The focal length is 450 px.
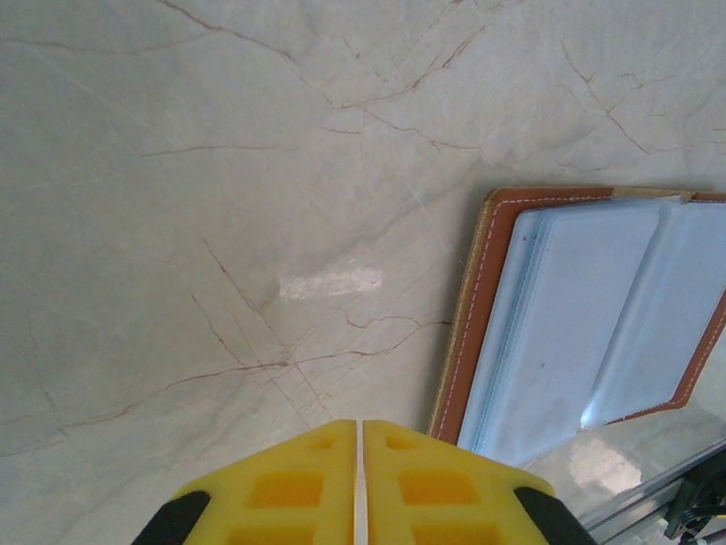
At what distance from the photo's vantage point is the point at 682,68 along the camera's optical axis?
0.136 m

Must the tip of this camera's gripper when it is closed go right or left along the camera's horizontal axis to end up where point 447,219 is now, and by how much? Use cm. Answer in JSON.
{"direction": "right", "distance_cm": 2.3}

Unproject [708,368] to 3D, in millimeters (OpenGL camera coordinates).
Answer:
(207, -55, -259)

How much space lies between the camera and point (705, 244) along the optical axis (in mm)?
167

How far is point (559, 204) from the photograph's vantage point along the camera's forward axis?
0.408ft

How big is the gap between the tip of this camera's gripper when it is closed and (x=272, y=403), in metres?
0.029

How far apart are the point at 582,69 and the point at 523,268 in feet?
0.179

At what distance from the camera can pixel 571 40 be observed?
111 millimetres

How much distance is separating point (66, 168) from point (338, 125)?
0.049m

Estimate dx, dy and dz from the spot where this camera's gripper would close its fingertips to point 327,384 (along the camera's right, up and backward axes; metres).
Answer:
(-0.009, 0.006, -0.026)

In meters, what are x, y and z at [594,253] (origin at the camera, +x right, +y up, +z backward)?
(0.072, 0.006, -0.133)

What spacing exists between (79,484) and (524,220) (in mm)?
121

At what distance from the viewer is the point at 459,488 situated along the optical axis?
70mm

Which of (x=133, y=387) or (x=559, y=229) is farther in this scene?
(x=559, y=229)

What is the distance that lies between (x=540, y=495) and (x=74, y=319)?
0.083 metres

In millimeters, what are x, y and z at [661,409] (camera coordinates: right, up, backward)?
(148, -66, -214)

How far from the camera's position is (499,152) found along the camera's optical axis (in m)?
0.114

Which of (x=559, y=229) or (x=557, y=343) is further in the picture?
(x=557, y=343)

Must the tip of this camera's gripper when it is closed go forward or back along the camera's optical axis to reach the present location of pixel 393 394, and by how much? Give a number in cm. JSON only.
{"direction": "forward", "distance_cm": 4.0}

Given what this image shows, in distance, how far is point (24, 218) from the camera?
0.234ft

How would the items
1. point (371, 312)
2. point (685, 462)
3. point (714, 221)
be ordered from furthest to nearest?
point (685, 462)
point (714, 221)
point (371, 312)

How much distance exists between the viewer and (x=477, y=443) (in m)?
0.150

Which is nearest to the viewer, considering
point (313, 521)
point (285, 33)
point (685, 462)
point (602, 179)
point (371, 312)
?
point (313, 521)

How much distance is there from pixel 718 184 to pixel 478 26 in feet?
0.472

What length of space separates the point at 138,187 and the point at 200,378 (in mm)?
44

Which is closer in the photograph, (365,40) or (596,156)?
(365,40)

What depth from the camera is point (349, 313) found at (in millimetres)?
112
